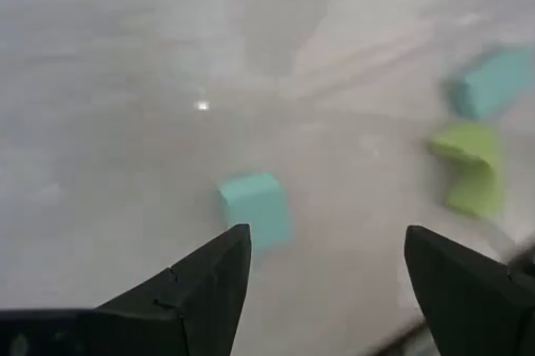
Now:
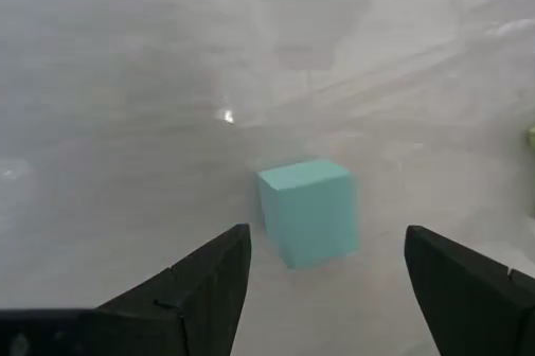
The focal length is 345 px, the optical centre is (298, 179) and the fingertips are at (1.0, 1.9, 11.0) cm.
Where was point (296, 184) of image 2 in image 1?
[244, 194]
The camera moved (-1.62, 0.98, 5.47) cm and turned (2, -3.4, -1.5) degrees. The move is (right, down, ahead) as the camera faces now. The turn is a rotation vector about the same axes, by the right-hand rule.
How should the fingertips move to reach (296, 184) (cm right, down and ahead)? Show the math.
Same point in image 1: (244, 194)
Lens distortion: small
Corrected for the turn = (244, 194) rotated by (-2, 3.4, 1.5) degrees = (264, 205)
Parallax in x = 264 - 296 = -32 px
Pixels from centre = 264 - 298 = -34 px
Depth = (focal length * move right - pixels from centre * move ahead) / parallax = (345 * (-1.62) - (-34) * 5.47) / (-32) = (-558.9 - (-185.98)) / (-32) = -372.92 / (-32) = 11.7 cm
Right of the camera = (x - centre x) * depth / focal length = (296 - 298) * 11.7 / 345 = -0.1 cm
Down from the camera = (y - centre y) * depth / focal length = (184 - 179) * 11.7 / 345 = 0.2 cm
From the fingertips = (right, down, depth) - fingertips = (-0.1, 0.2, 11.7) - (1.0, 1.9, 11.0) = (-1.1, -1.7, 0.7) cm
Between the fingers? maybe
